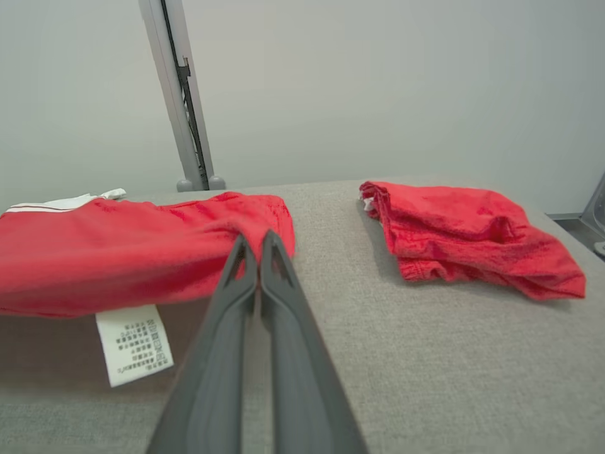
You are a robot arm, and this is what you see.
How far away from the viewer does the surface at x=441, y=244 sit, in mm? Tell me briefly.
The range from the camera to the surface at x=441, y=244 is 257 mm.

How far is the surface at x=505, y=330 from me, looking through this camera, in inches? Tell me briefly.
Looking through the camera, the surface at x=505, y=330 is about 9.5 in away.

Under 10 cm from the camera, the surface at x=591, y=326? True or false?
False

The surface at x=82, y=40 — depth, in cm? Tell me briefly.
Relative to the camera, the surface at x=82, y=40 sits at a depth of 52.2 cm.

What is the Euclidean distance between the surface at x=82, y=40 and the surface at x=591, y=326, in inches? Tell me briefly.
Measured in 3D, the distance from the surface at x=82, y=40 to the surface at x=591, y=326 is 31.9 in.

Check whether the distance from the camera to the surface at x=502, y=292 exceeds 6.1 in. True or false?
True

